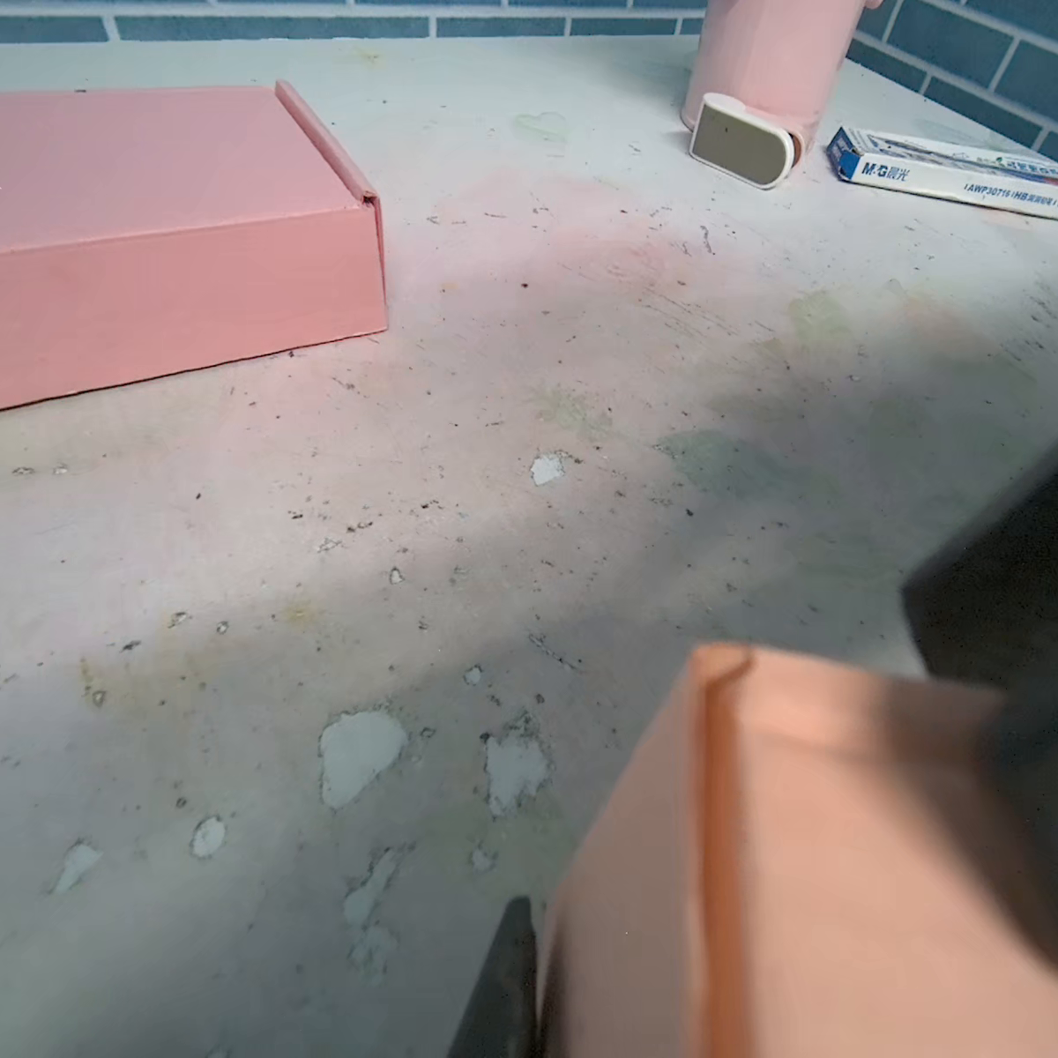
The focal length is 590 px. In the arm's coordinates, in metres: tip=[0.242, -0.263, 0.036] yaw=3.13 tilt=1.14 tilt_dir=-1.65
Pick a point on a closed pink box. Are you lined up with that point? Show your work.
Closed pink box: at (50, 247)
Going straight down, the gripper lands at: (532, 956)
Error right in the picture ≈ -0.140 m
Error up in the picture ≈ 0.147 m
Picture right, in the arm's axes = (cos(yaw), sin(yaw)) = (cos(3.13), sin(3.13)) = (-1.000, 0.012)
Picture up, in the arm's axes = (-sin(yaw), cos(yaw)) = (-0.012, -1.000)
Move = error right × picture right + error up × picture up = -0.140 × (-1.000, 0.012) + 0.147 × (-0.012, -1.000) = (0.138, -0.149) m
Target = tip + move = (0.242, -0.263) + (0.138, -0.149) = (0.380, -0.412) m
Length of the move = √(0.138² + (-0.149)²) = 0.203 m
Lined up (within 0.02 m)? 0.203 ≥ 0.02, so no
